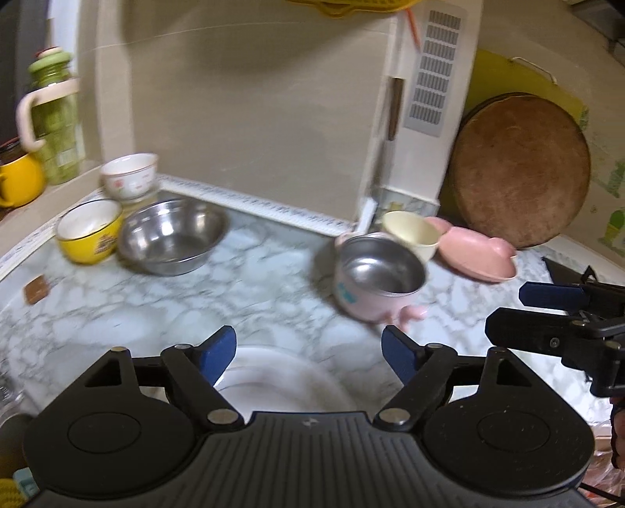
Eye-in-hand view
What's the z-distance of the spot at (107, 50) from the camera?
330 mm
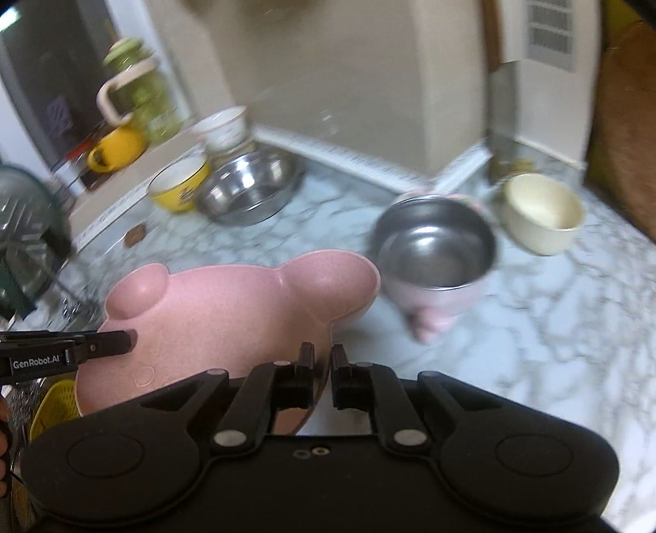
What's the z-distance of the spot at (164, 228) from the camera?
519 mm
